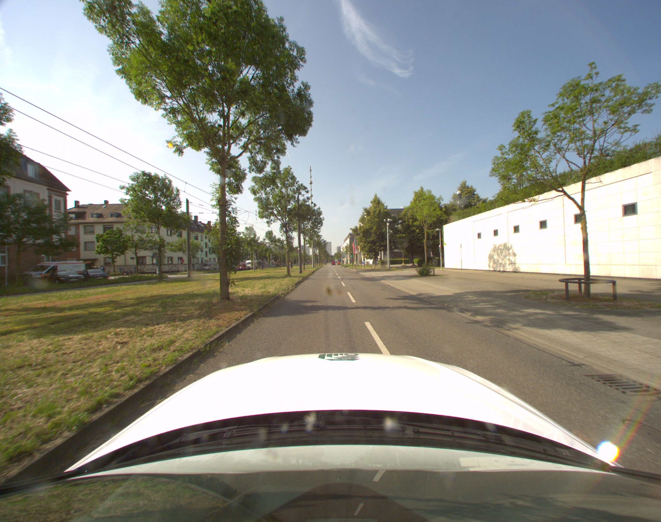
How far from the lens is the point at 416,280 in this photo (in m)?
17.1

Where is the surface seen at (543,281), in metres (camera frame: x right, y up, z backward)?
(11.05, -1.13, -13.12)

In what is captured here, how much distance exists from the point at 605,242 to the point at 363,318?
15.6 metres

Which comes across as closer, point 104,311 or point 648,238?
point 104,311

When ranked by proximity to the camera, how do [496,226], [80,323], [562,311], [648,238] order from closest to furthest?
[80,323]
[562,311]
[648,238]
[496,226]

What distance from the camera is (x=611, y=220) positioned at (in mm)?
12941

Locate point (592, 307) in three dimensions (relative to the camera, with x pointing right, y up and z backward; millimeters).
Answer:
(7045, -1293, -6760)

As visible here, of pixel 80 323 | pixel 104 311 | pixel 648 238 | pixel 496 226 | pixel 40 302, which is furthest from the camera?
pixel 496 226

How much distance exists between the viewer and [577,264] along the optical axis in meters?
14.7

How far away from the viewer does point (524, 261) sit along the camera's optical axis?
1880 centimetres

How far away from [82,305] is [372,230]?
114ft

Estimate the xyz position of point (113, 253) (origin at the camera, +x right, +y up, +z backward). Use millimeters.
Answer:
(-42984, 1146, -47998)

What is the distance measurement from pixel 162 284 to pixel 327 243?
5740 centimetres

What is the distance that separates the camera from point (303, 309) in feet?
25.7

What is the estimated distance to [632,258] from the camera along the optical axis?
1213 cm

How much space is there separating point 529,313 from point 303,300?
708 cm

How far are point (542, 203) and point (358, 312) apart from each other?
17.7 m

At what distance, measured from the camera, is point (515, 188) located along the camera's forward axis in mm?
9021

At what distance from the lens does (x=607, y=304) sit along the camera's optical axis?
22.4 feet

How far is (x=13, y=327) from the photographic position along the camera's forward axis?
227 inches

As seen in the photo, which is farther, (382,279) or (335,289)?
(382,279)

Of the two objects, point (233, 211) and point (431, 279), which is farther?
point (431, 279)

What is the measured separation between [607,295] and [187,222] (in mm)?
27283
